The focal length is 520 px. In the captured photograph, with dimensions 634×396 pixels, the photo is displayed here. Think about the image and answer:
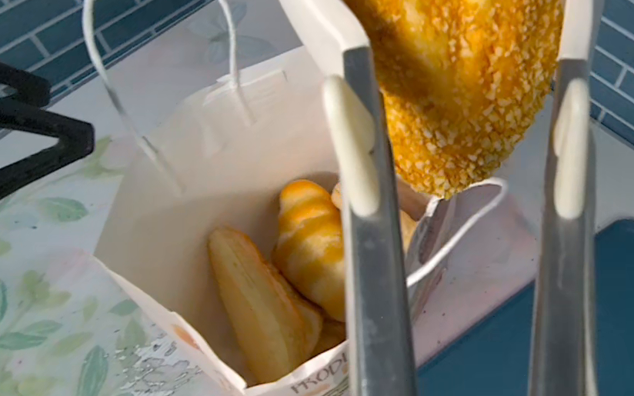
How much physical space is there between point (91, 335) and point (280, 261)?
0.26 metres

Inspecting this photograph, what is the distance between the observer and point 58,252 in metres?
0.64

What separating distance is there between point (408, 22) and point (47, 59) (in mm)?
722

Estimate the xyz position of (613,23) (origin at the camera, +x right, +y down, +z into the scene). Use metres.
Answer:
(0.331, -0.184, 0.512)

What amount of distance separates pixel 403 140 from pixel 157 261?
0.28 m

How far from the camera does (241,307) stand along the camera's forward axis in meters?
0.40

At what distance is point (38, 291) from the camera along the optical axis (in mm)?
623

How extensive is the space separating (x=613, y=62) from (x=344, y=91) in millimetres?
579

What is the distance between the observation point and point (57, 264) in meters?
0.64

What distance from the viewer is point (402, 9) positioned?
11.9 centimetres

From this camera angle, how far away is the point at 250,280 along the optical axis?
395 millimetres

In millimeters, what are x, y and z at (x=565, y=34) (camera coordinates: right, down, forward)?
(52, -32, 99)

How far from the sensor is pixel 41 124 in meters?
0.28

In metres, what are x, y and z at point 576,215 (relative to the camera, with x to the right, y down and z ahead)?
(0.042, 0.003, 0.077)

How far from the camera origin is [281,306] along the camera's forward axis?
0.38 m

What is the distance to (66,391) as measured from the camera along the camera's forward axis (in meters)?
0.57

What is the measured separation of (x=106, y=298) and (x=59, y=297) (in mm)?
43
